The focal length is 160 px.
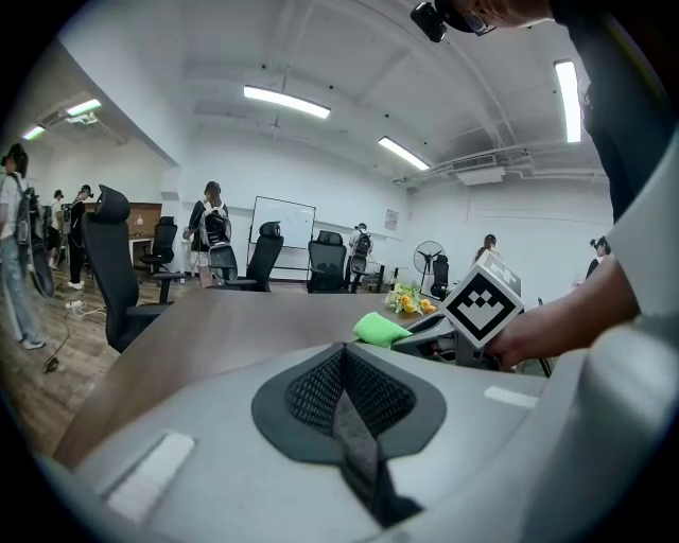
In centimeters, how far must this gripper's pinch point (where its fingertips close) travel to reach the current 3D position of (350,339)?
29.4

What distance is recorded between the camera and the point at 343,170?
3384 mm

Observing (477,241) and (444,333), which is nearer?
(444,333)

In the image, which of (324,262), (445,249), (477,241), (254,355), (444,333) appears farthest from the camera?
(445,249)

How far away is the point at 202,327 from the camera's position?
286 mm

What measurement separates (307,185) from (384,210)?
213.5 cm

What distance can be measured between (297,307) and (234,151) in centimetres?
352.4

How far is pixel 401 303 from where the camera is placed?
2.022 feet

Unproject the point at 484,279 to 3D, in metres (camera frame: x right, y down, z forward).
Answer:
(0.140, 0.012, 0.126)

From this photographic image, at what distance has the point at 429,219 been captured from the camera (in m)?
3.89

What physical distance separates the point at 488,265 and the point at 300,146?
387.4 centimetres

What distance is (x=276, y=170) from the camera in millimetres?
2779

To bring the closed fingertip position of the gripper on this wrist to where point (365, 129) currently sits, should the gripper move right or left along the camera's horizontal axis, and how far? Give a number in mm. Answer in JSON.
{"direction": "right", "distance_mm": 445}

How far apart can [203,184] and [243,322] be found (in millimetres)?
3418

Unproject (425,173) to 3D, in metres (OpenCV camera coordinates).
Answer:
(1.977, -2.192, 3.178)

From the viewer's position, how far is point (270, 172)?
2738 millimetres

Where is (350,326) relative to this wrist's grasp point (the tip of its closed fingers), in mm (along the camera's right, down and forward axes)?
(19, 119, 337)

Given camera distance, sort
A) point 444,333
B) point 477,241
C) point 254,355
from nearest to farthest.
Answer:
point 444,333
point 254,355
point 477,241

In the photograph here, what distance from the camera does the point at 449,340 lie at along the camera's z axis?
6.48 inches

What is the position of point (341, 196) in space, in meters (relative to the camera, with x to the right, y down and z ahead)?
(-0.008, -1.611, 3.488)

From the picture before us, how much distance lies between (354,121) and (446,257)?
314.2 centimetres

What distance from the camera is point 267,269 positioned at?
1.33m

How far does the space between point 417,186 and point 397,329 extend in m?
5.10

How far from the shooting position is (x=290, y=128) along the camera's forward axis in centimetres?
244.0

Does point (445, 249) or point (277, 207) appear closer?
point (277, 207)

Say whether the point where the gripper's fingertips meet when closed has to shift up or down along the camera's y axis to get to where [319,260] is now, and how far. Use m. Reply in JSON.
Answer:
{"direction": "up", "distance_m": 0.130}

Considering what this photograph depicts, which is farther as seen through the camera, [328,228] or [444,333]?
[328,228]
